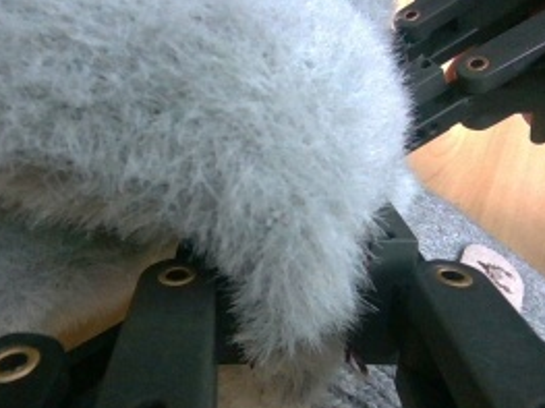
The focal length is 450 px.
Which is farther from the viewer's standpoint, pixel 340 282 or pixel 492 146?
pixel 492 146

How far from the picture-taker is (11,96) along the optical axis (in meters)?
0.067

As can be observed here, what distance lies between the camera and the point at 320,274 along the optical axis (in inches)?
3.07

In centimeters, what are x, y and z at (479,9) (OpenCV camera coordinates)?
(6.6, -6.2, 14.5)

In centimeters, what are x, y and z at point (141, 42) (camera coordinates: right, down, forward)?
(-2.1, -2.6, 7.0)

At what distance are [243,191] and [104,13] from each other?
0.036 metres

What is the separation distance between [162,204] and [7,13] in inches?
1.49

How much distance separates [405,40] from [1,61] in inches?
4.69

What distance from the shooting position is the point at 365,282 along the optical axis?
8.4cm

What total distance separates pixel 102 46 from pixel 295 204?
0.131 ft

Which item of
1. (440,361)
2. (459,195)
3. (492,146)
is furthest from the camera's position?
(492,146)

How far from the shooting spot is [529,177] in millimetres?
328

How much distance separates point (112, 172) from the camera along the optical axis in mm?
73

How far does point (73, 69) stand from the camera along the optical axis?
6.8cm

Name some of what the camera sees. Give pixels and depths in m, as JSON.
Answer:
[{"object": "fuzzy mitten", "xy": [119, 129], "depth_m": 0.072}]

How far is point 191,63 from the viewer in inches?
2.82

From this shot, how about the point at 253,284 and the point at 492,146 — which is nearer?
the point at 253,284

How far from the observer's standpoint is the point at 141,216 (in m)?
0.078
